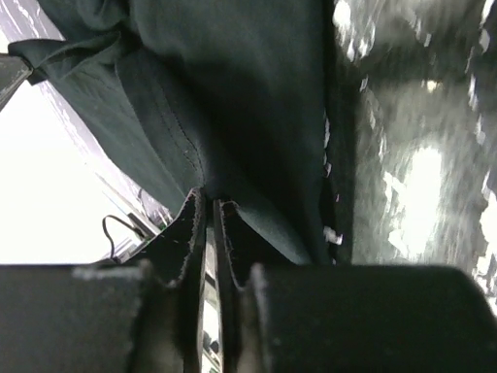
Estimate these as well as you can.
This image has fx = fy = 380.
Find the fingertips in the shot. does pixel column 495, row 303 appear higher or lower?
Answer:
Lower.
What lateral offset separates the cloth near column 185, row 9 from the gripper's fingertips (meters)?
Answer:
Left 0.011 m.
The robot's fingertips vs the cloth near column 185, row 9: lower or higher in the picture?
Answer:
Lower.
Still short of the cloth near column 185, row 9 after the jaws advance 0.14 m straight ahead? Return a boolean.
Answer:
False
